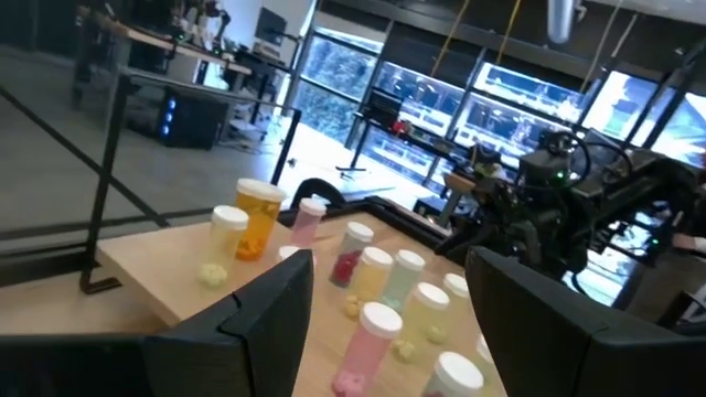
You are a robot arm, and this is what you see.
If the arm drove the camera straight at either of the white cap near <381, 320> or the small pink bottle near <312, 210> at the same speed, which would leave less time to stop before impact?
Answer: the white cap
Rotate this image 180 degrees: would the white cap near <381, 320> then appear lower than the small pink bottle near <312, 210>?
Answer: no
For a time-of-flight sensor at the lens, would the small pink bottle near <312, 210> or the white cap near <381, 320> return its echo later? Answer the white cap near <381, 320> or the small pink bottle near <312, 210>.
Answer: the small pink bottle
